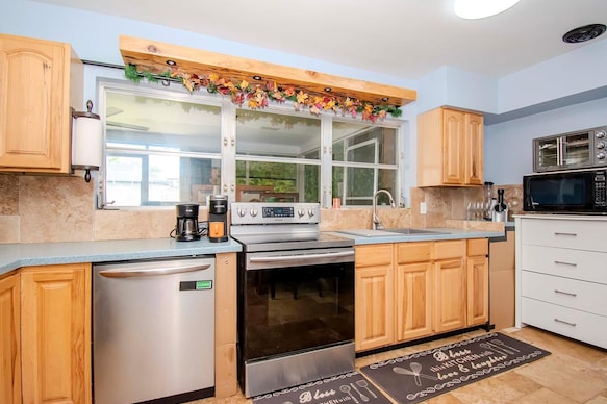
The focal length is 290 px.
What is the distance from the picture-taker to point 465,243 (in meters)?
2.62

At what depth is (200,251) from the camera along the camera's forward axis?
5.56ft

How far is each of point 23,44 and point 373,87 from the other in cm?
245

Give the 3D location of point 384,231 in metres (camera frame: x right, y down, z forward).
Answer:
(0.76, 0.28, 2.75)

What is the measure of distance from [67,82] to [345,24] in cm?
191

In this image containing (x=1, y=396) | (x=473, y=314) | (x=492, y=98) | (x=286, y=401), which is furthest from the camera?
(x=492, y=98)

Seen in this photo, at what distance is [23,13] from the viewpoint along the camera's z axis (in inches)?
76.4

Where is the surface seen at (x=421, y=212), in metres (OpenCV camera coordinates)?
(1.31, 0.12, 3.29)

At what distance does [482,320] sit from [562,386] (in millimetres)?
817

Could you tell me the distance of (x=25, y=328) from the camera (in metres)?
1.43

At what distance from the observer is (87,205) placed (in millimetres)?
2053

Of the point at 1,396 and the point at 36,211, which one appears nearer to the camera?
the point at 1,396

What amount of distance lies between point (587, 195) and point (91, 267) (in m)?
3.49

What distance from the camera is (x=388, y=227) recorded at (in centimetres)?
308

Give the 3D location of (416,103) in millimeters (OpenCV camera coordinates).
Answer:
(1251, -1086, 3256)

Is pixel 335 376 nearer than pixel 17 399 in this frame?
No

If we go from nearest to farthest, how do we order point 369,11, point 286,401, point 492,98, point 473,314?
point 286,401 < point 369,11 < point 473,314 < point 492,98

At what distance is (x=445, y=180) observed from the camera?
299 cm

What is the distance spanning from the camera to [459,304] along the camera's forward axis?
8.53 ft

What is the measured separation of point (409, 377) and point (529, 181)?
6.83 feet

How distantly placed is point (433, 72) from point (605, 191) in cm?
176

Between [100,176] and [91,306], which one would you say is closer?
[91,306]

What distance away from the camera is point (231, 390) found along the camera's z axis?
178cm
